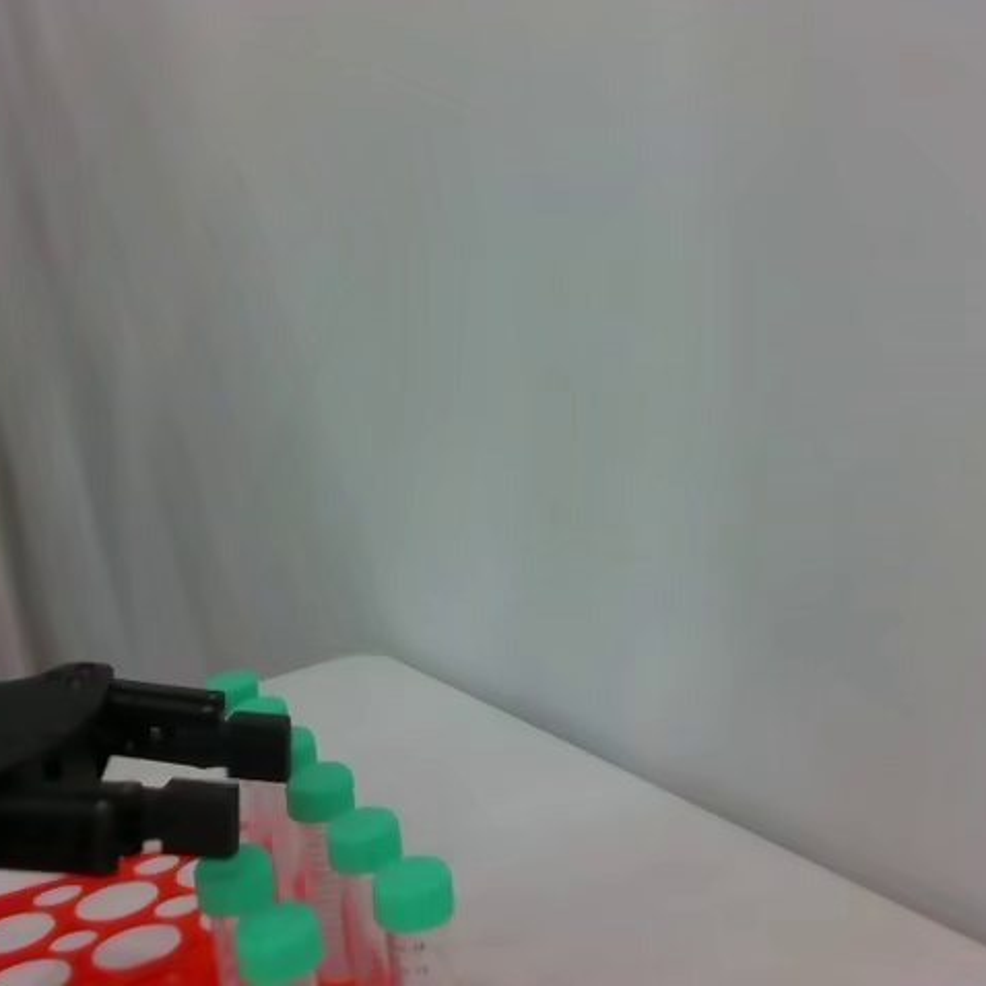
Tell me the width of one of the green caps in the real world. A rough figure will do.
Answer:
0.02 m.
